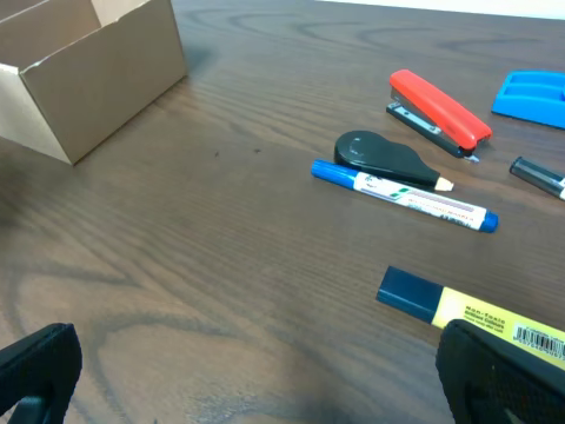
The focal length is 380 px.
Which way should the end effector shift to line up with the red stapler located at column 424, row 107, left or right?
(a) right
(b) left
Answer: a
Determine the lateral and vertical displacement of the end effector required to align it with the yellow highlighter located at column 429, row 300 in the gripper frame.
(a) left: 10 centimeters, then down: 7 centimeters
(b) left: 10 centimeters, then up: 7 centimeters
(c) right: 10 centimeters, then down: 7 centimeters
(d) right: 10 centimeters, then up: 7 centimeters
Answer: c
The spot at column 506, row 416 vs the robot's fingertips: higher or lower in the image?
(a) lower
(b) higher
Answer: a
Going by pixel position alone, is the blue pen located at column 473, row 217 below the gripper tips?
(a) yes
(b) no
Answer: b
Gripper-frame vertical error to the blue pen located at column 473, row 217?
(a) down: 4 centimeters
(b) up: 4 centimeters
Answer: a
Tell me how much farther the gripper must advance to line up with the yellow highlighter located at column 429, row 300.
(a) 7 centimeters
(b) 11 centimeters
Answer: b
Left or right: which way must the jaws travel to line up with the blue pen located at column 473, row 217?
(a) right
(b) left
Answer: a
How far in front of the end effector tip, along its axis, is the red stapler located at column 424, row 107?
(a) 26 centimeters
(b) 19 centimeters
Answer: a
